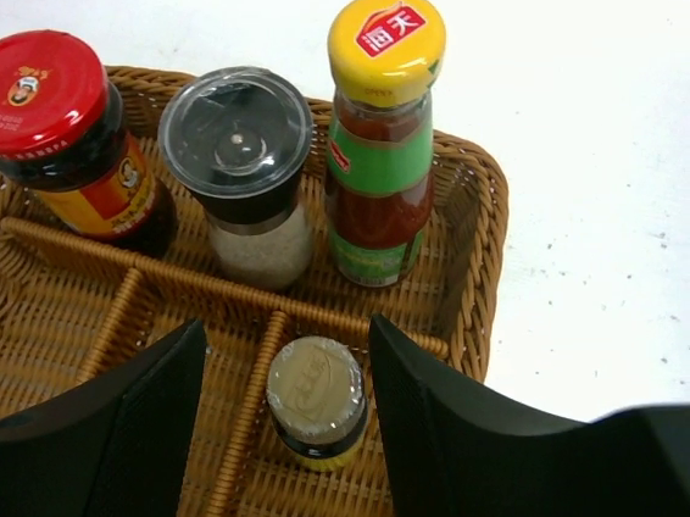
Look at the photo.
> For the next grasp on the yellow-capped bottle at pixel (383, 128), shift left or shift right?
right
> What left-right shift would put the TCP in line with the pale gold lid at pixel (316, 396) (cm)? Count left as positive.
-0.9
> Give me the fingertip distance to the red-lidded jar at pixel (44, 116). I need it in cm.
13.8
> Along the approach vector, what's the offset from the TCP to the yellow-capped bottle at pixel (383, 128) (cm)?
4.9
